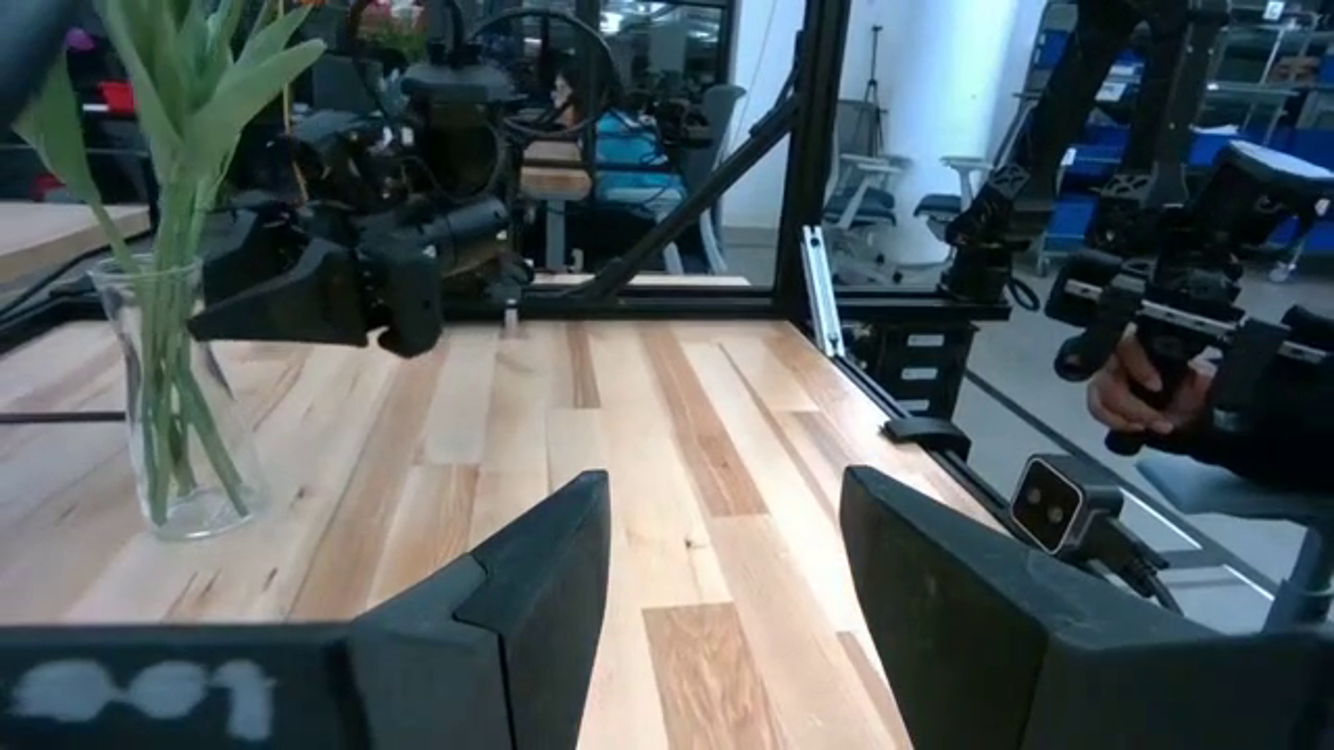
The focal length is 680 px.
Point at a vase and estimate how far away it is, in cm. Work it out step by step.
Location: (201, 486)
Opposite edges: (135, 257), (214, 533)
Apparent span = √((214 - 135)² + (533 - 257)²) = 287 px
Physical span ≈ 15.0 cm
Depth = focal length × physical span / apparent span = 680 × 15.0 / 287 = 35.5 cm
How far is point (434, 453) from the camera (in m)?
0.456
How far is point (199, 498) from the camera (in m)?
0.361
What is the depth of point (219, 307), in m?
0.330
